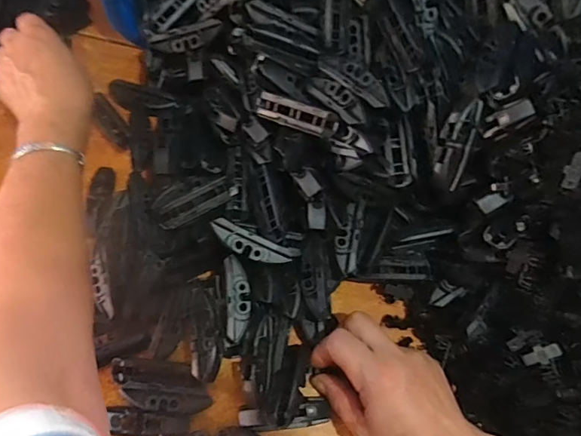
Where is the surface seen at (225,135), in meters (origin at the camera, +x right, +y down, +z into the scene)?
(-0.061, -0.073, 0.401)

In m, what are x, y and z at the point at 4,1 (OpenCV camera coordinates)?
(-0.308, -0.232, 0.454)

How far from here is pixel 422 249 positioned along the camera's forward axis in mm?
416

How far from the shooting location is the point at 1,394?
194 millimetres

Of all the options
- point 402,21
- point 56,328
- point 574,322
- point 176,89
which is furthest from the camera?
point 176,89

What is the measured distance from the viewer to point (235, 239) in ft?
1.162

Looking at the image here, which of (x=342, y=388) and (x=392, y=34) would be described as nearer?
(x=342, y=388)

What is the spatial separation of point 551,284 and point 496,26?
8.52 inches

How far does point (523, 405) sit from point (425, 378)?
0.093 metres

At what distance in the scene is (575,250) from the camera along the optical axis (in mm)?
359

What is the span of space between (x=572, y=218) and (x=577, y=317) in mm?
71

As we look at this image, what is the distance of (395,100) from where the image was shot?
0.385 meters

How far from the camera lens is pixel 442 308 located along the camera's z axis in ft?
1.314

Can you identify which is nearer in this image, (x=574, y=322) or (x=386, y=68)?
(x=574, y=322)

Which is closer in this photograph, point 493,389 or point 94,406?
point 94,406

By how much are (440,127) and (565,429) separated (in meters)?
0.244

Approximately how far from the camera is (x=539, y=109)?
1.242ft

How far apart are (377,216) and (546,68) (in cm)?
17.0

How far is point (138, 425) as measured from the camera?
320mm

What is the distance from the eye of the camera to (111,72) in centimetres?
48.0

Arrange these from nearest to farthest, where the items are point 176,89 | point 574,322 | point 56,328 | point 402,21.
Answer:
point 56,328, point 574,322, point 402,21, point 176,89

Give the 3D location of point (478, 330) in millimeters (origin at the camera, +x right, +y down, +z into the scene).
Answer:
(147, 92, 380)

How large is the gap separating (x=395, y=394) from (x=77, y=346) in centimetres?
21.0
